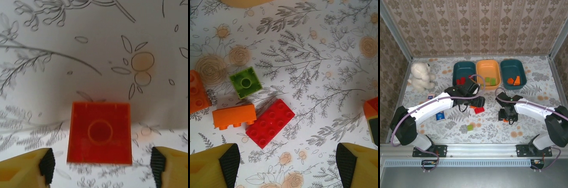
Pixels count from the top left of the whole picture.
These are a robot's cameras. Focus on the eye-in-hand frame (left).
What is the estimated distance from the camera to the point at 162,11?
8.1cm

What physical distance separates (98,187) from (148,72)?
0.316 ft

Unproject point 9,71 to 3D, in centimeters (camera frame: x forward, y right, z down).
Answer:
(9.7, -4.9, -1.3)

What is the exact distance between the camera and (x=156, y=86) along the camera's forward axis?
0.316 feet

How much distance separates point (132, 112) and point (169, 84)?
28 millimetres

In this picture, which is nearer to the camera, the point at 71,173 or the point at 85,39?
the point at 85,39

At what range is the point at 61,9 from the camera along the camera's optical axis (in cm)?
8.4

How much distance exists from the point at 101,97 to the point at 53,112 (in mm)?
32

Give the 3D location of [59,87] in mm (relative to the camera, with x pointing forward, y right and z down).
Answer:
(99, -20, -4)

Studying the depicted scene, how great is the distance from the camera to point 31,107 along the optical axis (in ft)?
0.345

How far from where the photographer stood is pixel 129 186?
0.128m

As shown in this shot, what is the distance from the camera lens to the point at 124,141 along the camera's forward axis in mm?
84

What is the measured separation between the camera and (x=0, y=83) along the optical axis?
0.100 metres

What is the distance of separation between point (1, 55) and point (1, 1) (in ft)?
0.090

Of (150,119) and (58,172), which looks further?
(58,172)

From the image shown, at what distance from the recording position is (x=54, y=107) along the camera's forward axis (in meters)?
0.105

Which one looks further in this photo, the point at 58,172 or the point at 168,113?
the point at 58,172
